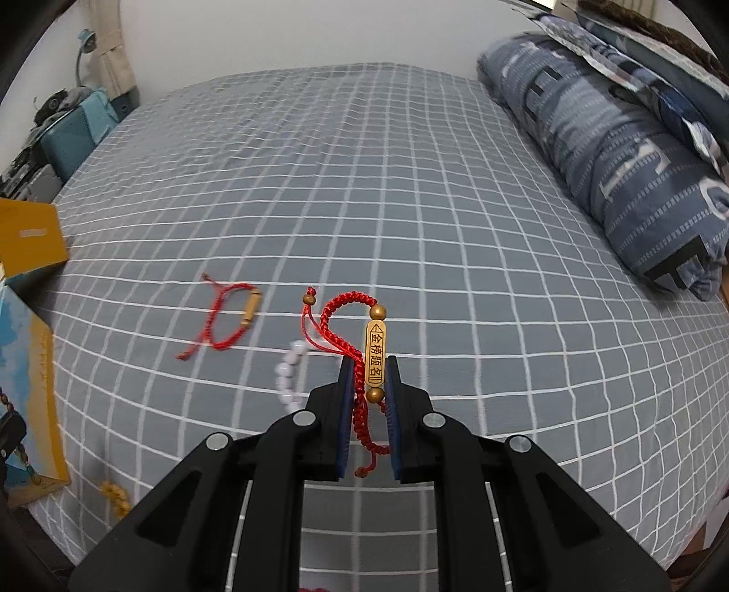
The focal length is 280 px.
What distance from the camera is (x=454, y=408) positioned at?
20.6cm

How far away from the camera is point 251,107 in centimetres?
59.1

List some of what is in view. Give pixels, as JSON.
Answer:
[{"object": "red cord bracelet", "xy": [376, 355]}]

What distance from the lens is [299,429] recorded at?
0.068 metres

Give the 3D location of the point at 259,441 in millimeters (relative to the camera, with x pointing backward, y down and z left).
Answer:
(-64, 39, 30)

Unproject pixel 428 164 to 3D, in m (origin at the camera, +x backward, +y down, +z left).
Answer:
(-0.442, -0.230, -0.097)

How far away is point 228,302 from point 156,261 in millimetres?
153

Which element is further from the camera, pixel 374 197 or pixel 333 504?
pixel 374 197

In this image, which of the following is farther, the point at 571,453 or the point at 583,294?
the point at 583,294

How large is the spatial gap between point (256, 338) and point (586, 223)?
1.782ft

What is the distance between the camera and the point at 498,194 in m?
0.401

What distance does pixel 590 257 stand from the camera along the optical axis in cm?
32.8

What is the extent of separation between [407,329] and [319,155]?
14.31 inches

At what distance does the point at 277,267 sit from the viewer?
28.5 cm

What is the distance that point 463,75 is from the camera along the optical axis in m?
0.721

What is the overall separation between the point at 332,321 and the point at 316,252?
0.303 ft

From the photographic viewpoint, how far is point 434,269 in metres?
0.294

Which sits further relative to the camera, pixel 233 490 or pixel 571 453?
pixel 571 453
